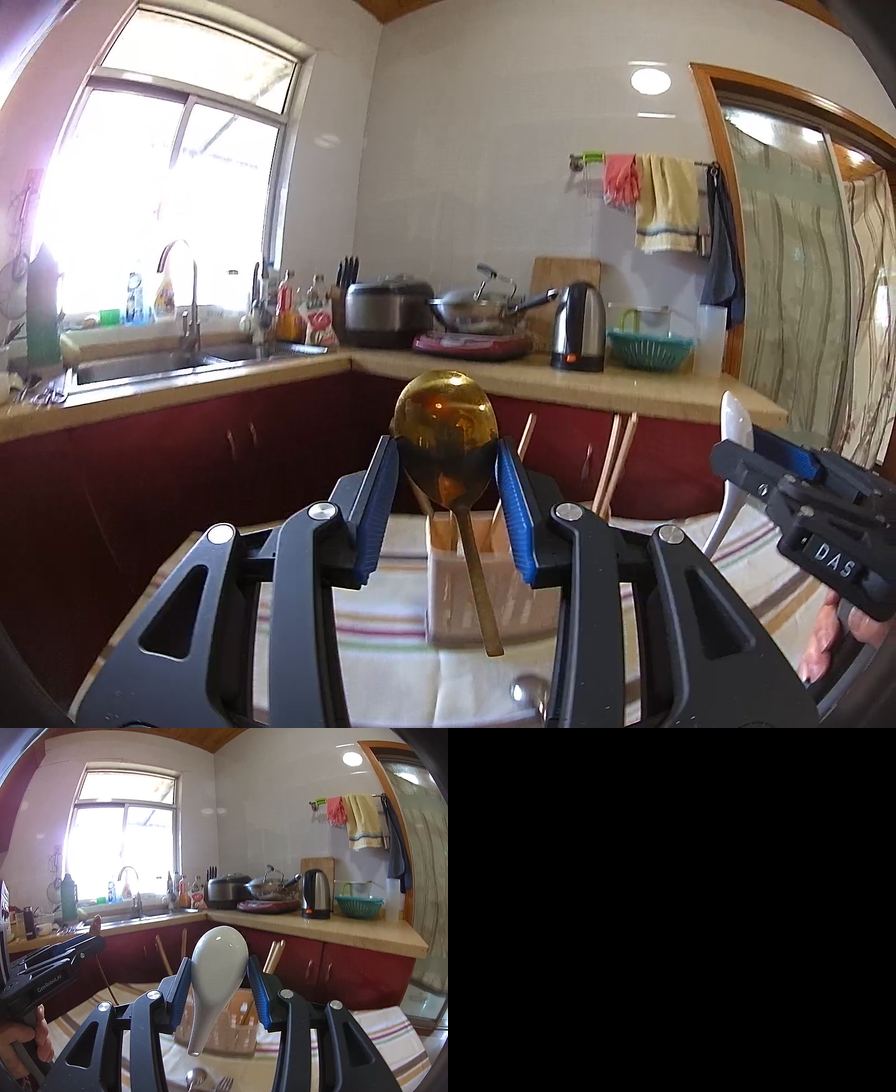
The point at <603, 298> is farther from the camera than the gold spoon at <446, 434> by 101.2 centimetres.
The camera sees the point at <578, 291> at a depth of 78.5 centimetres.
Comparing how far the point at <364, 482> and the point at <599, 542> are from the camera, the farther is the point at <364, 482>.
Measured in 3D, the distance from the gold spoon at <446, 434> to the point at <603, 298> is 118.2 centimetres.
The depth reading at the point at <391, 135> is 150.4 centimetres.
